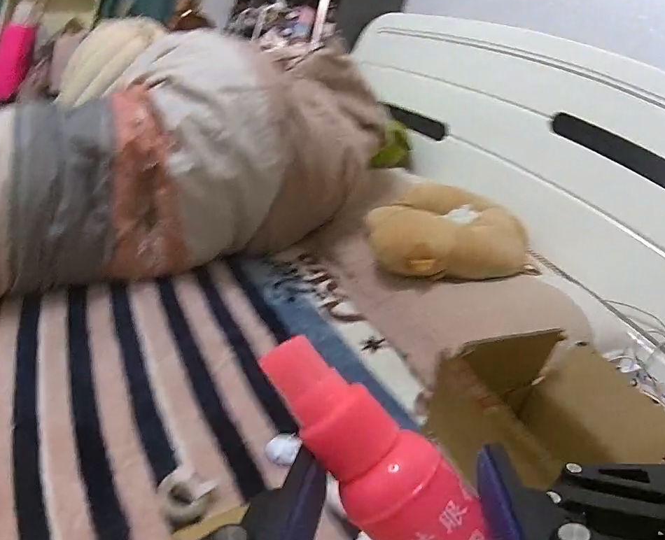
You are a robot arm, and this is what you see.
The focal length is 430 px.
Along the camera's viewing axis, the point at 105,160 is 49.8 centimetres out.
Of the plush toy at 446,233 and the rolled duvet at 54,205, the one in front from the camera's view is the rolled duvet.
The nearer to the camera, of the open cardboard box at 551,408 and the point at 571,515, is the point at 571,515.
The estimated depth of the point at 219,38 from the camera is 60.7 centimetres.
